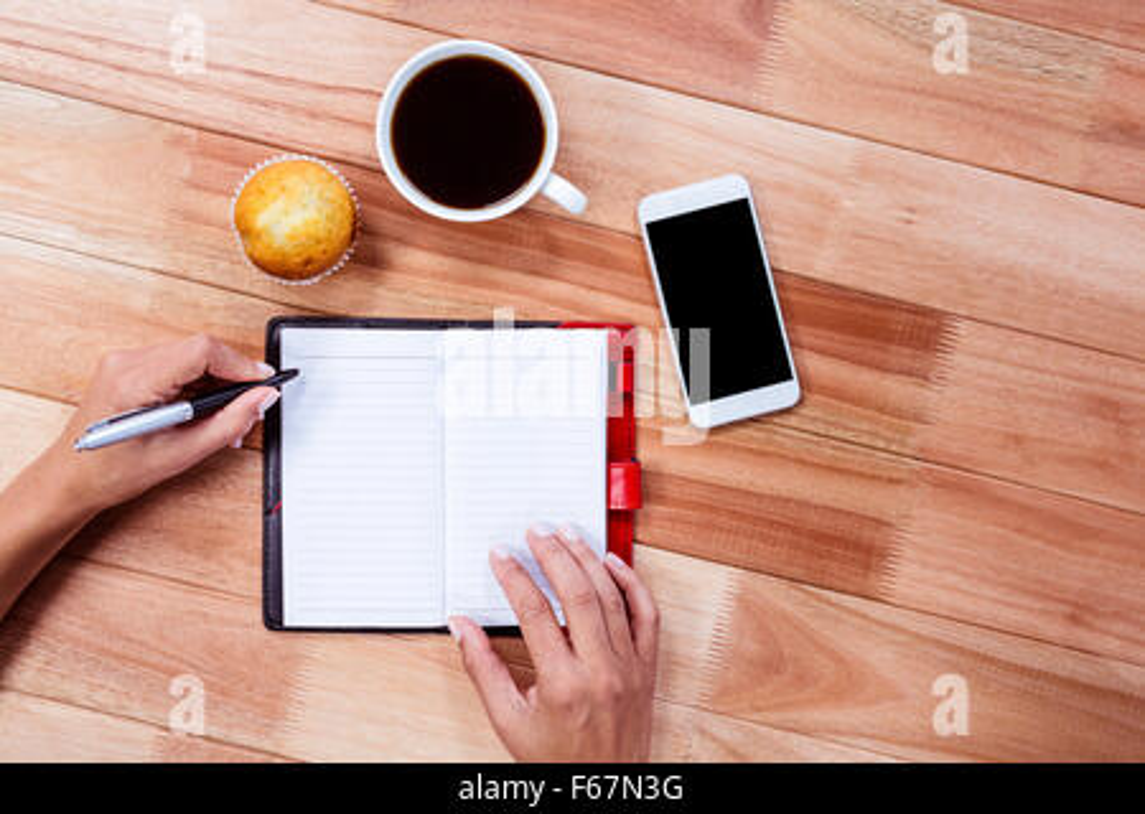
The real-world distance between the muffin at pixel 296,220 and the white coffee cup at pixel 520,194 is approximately 12.0 centimetres.
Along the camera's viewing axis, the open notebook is 65.6 centimetres out.
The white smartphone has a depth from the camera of 65.5 centimetres.
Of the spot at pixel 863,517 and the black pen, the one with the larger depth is the spot at pixel 863,517.
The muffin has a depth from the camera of 59.2 centimetres.
